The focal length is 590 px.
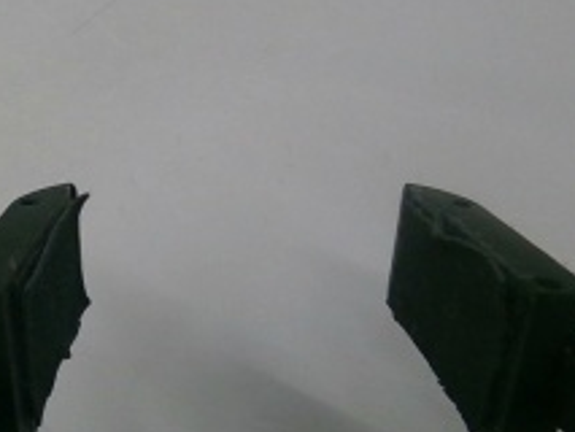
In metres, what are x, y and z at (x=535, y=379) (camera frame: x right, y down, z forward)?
(0.030, 0.020, 0.078)

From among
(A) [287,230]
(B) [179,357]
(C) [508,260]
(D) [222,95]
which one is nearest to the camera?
(C) [508,260]

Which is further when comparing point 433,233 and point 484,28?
point 484,28

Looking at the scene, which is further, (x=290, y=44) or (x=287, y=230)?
(x=290, y=44)

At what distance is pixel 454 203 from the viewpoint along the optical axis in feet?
0.323

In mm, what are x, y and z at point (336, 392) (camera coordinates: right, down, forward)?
(9, 36, 125)

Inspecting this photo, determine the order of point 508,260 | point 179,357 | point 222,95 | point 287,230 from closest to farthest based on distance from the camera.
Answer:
point 508,260
point 179,357
point 287,230
point 222,95

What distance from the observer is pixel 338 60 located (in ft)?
0.691

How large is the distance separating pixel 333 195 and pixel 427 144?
36 mm

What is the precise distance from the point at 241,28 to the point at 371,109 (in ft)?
0.225

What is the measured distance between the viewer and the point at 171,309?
13.7 centimetres

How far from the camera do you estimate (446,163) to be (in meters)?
0.174

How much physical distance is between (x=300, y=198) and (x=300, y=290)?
0.102 feet

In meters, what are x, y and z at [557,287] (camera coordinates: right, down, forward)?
(0.032, 0.009, 0.077)

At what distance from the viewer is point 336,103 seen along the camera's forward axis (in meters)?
0.193

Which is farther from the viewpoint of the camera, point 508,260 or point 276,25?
point 276,25

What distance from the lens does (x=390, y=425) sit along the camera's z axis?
0.120 metres

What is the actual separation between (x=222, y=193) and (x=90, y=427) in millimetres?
73

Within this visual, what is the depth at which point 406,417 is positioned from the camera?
0.122m

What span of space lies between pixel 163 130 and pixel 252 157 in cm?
3.2

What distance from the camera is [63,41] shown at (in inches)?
8.74

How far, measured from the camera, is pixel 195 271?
0.146 metres
